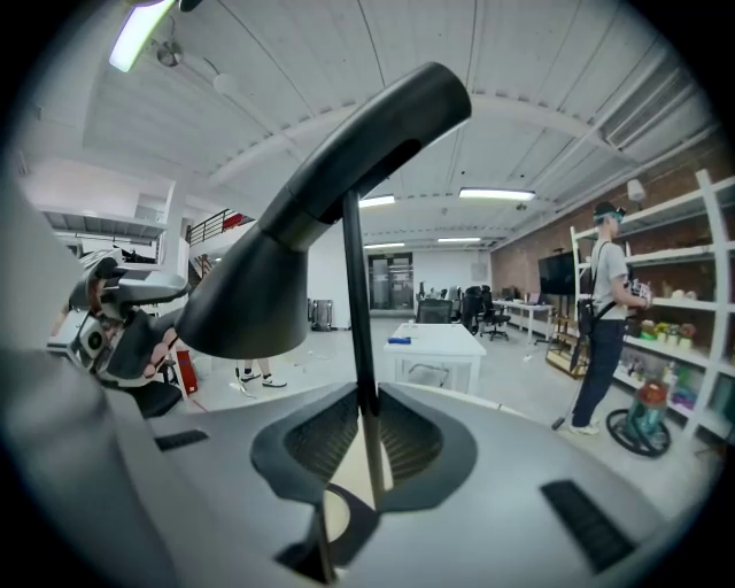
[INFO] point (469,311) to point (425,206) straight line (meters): 2.12
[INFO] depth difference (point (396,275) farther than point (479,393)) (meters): 3.31
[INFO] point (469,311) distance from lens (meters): 2.64
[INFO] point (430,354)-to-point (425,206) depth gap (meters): 2.07
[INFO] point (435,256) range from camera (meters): 4.65
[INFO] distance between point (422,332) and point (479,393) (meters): 1.06
